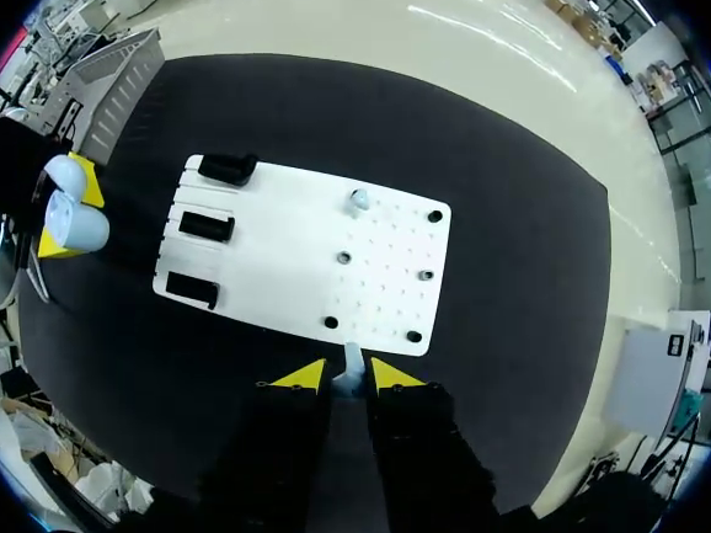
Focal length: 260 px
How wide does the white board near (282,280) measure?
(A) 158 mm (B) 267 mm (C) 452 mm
(A)
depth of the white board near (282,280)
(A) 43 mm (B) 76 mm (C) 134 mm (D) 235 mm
(D)
